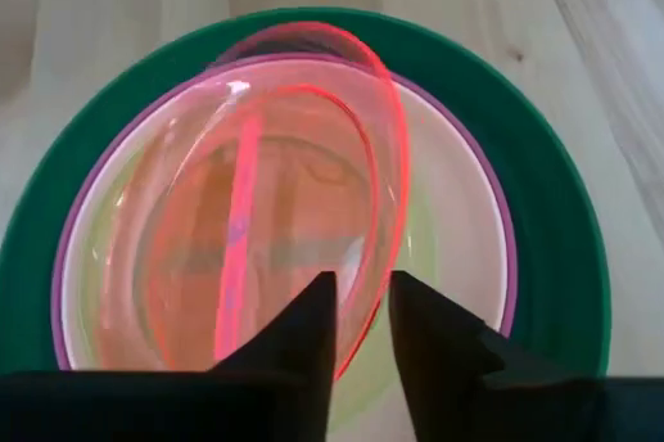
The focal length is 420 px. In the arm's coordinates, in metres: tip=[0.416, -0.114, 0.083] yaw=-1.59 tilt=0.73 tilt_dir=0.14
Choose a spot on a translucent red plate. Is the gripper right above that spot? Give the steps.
Translucent red plate: pixel (281, 198)
Where the gripper would land: (371, 323)
Gap right in the image ≈ -0.037 m
Gap up in the image ≈ 0.054 m
Image right, in the arm's axes = (cos(yaw), sin(yaw)) = (cos(-1.59), sin(-1.59)) = (-0.019, -1.000)
Image up, in the arm's axes = (-sin(yaw), cos(yaw)) = (1.000, -0.019)
Move = gap right · image right + gap up · image up = -0.037 · (-0.019, -1.000) + 0.054 · (1.000, -0.019) = (0.055, 0.036) m
Target = tip + move = (0.416, -0.114) + (0.055, 0.036) = (0.471, -0.078) m
Distance to move = √(0.055² + 0.036²) = 0.066 m
Lined up (within 0.02 m)? 0.066 ≥ 0.02, so no
